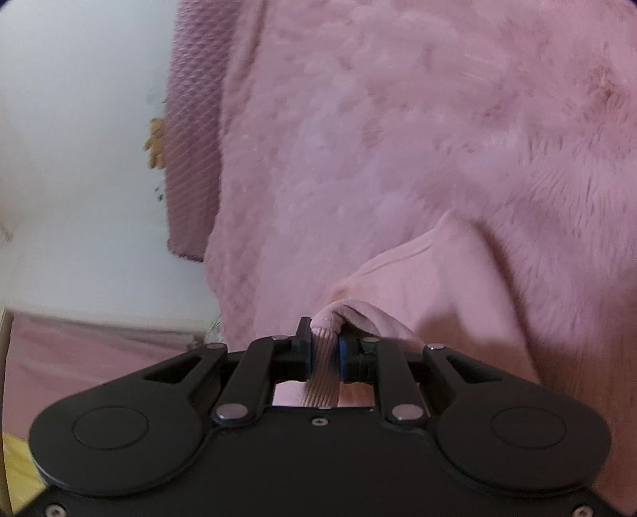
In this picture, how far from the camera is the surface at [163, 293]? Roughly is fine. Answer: 160 cm
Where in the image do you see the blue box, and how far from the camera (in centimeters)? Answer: I don't see any blue box in this image.
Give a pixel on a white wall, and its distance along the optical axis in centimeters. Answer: [80, 159], 119 cm
